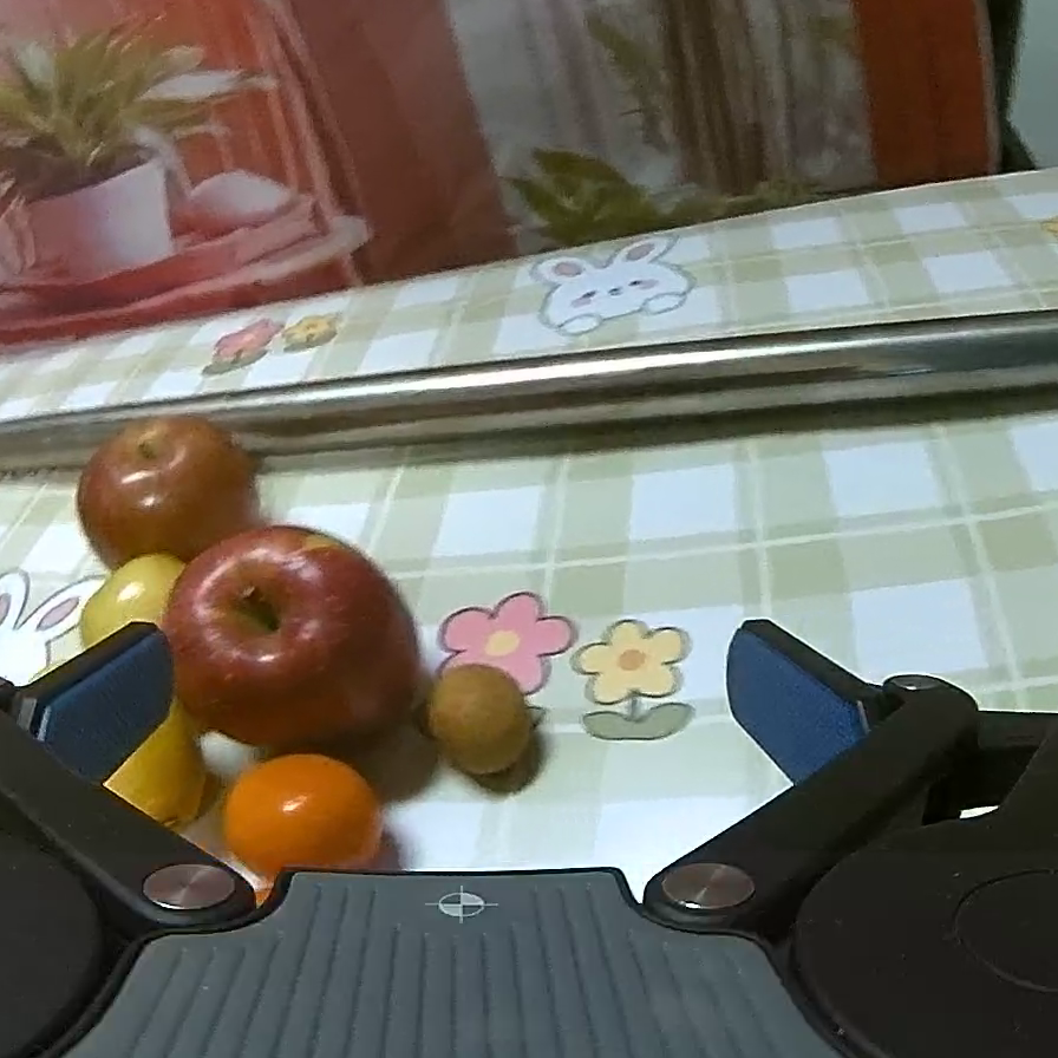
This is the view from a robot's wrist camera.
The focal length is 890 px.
The small mandarin: which way does the brown round fruit at <481, 716> have to move to get there, right or left?
Left
Check this for me: is the brown round fruit at <481, 716> narrower than 4.2 cm?
Yes
